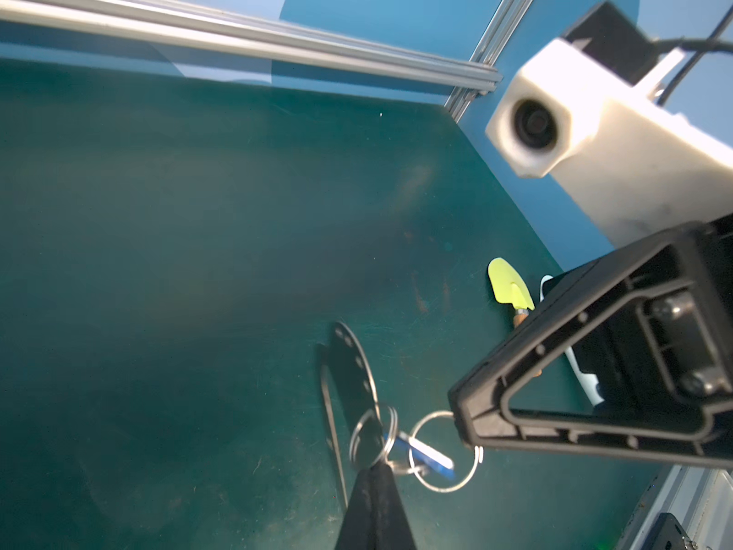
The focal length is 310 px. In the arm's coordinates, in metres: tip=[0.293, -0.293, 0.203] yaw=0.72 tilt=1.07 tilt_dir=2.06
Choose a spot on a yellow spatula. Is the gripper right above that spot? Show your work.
Yellow spatula: at (509, 287)
Spot straight below the gripper: (278, 500)
Gap right in the image ≈ 0.295 m
Gap up in the image ≈ 0.251 m
Image right, in the arm's axes = (cos(yaw), sin(yaw)) = (cos(0.72), sin(0.72)) = (0.752, 0.659)
Image up, in the arm's axes = (-sin(yaw), cos(yaw)) = (-0.659, 0.752)
Move = gap right × image right + gap up × image up = 0.295 × (0.752, 0.659) + 0.251 × (-0.659, 0.752) = (0.056, 0.383) m
Goal = tip + move = (0.293, -0.293) + (0.056, 0.383) = (0.349, 0.090) m
Distance to move = √(0.056² + 0.383²) = 0.387 m
Lined up (within 0.02 m)? 0.387 ≥ 0.02, so no
